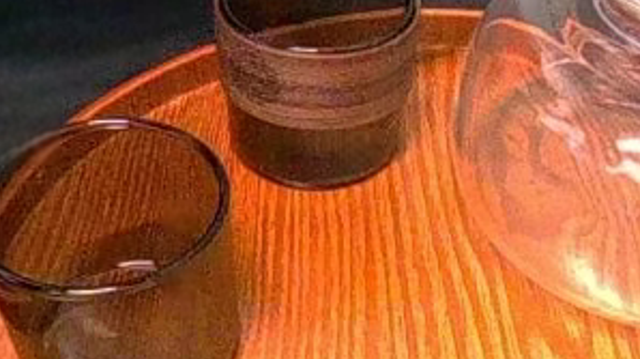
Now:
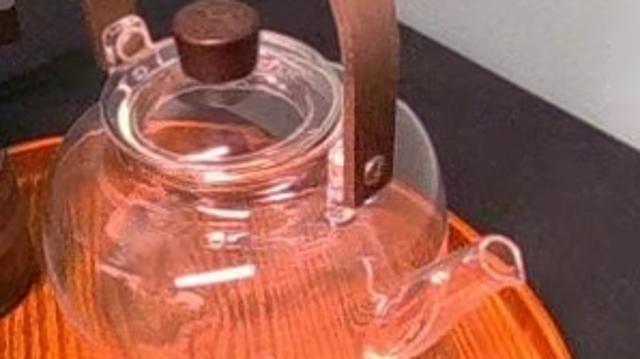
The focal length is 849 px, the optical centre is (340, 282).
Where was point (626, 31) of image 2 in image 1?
out of view
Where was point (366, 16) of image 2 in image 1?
out of view
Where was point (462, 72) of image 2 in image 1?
out of view
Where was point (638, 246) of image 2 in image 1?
out of view
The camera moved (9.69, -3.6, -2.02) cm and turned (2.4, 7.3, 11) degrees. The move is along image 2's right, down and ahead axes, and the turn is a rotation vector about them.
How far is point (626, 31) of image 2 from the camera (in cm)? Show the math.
Same point in image 1: out of view, so can't triangulate
Estimated depth ~ 38.6 cm
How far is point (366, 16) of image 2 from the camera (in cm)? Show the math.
Same point in image 1: out of view, so can't triangulate
Estimated depth ~ 20.6 cm
